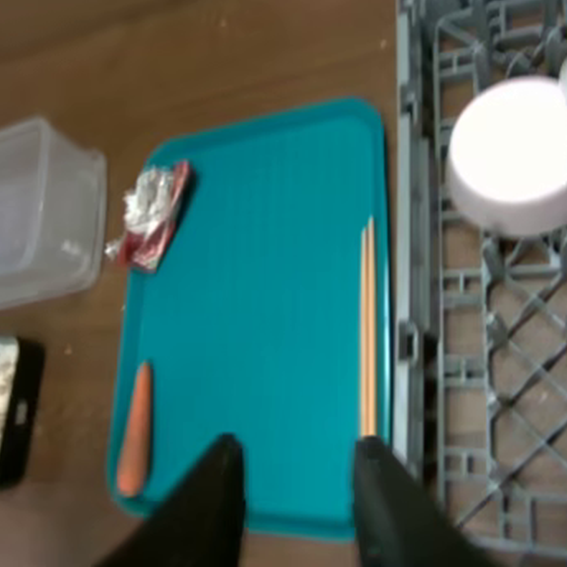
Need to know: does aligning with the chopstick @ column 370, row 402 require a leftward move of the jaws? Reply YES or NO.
NO
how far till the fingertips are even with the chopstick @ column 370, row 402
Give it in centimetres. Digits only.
30.1
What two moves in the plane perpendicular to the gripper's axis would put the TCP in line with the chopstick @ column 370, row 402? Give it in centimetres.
6.1 to the right, 22.7 down
